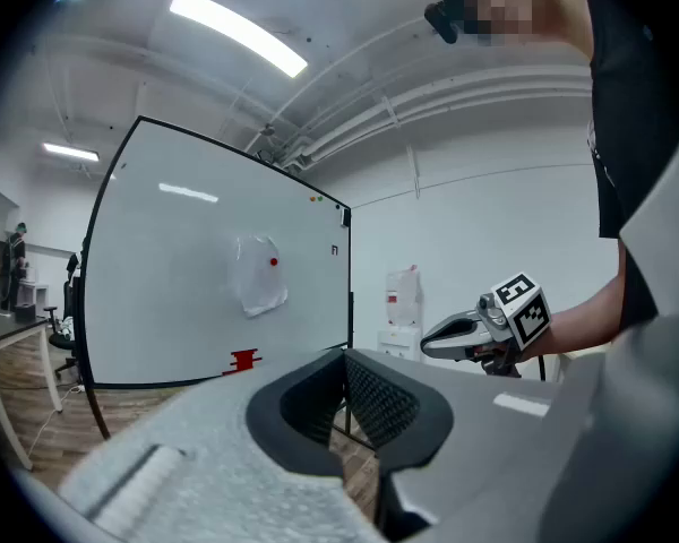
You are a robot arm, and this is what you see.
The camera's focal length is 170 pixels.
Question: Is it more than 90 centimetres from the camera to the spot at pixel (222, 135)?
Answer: yes

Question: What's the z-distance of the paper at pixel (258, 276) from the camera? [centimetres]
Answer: 65.0 centimetres

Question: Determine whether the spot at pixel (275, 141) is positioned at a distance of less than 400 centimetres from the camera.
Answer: yes

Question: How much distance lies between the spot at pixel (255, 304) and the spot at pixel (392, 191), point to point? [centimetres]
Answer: 179.6 centimetres

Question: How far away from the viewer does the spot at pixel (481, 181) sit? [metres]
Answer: 1.206 metres

